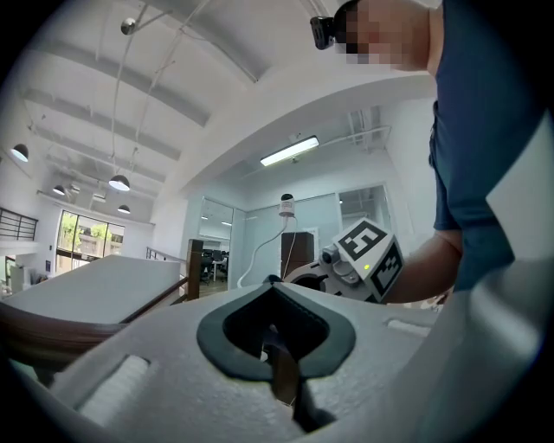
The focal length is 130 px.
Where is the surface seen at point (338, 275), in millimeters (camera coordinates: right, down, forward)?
(80, 72, 153)

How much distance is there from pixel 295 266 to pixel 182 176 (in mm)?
2637

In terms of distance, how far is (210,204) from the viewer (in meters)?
3.22

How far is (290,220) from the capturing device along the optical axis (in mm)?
2924

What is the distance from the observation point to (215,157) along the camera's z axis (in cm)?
134.6

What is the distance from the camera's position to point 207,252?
4.09 meters

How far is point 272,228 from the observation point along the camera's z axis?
10.425 feet

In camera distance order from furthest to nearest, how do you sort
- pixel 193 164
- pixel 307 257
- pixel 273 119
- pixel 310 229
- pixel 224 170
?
1. pixel 310 229
2. pixel 193 164
3. pixel 224 170
4. pixel 273 119
5. pixel 307 257

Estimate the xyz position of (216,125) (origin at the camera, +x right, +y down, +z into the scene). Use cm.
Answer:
(-95.6, -153.5, 173.3)

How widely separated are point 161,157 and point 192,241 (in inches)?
130.18

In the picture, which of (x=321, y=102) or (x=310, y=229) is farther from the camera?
(x=310, y=229)

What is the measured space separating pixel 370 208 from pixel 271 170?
2844mm

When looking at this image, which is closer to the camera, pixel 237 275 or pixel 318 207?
pixel 318 207

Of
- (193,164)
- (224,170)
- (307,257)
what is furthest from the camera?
(193,164)

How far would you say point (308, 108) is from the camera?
0.79 metres

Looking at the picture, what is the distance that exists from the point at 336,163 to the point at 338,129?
739 mm

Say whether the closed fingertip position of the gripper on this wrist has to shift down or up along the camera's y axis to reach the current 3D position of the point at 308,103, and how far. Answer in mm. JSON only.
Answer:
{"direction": "up", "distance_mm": 900}

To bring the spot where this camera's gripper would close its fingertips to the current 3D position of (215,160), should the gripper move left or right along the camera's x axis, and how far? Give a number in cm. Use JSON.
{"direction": "left", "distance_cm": 69.8}

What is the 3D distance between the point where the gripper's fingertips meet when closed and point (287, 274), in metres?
0.57

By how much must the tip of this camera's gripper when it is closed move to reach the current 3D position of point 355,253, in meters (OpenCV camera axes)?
(0.085, -0.013, 0.028)

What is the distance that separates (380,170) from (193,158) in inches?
136.96

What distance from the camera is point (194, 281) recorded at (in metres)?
1.35

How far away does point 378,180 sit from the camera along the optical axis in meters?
2.05

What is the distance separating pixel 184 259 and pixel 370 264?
288.9cm

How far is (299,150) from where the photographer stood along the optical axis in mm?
2150

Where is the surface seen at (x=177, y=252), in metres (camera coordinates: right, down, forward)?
(-1.930, 0.636, 2.183)

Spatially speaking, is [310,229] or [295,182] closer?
[310,229]
